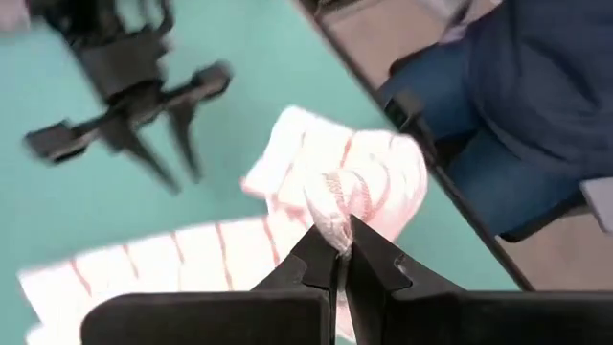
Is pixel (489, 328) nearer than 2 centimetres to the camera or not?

no

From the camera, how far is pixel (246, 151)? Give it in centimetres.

44.3 centimetres

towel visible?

yes

